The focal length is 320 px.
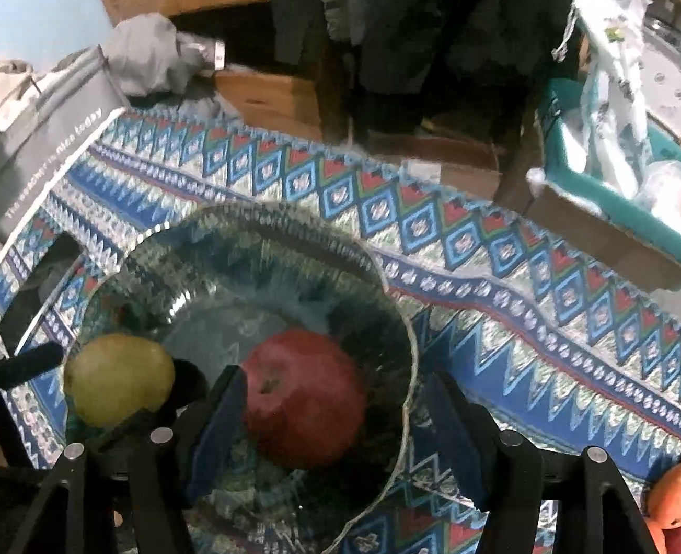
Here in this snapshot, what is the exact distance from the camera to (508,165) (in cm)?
52.4

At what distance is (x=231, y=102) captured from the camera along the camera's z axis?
75.5 centimetres

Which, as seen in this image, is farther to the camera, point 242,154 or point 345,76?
point 345,76

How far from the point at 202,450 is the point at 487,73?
55.5 centimetres

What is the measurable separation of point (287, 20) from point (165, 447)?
0.580 meters

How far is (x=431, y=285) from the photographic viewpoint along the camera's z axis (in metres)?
0.217

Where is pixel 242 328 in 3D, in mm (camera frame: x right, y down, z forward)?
(-70, 37, 223)

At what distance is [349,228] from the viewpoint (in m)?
0.246

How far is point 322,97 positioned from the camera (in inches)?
25.46

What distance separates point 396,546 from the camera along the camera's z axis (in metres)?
0.129

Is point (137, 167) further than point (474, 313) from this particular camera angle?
Yes

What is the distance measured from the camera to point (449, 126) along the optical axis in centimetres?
65.3

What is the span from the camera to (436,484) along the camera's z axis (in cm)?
14.5

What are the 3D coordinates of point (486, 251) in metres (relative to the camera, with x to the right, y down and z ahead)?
(0.101, -0.018, 0.207)

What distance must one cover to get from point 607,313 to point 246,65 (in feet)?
2.969

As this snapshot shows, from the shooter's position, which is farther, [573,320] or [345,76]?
[345,76]

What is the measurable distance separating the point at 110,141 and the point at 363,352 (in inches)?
17.66
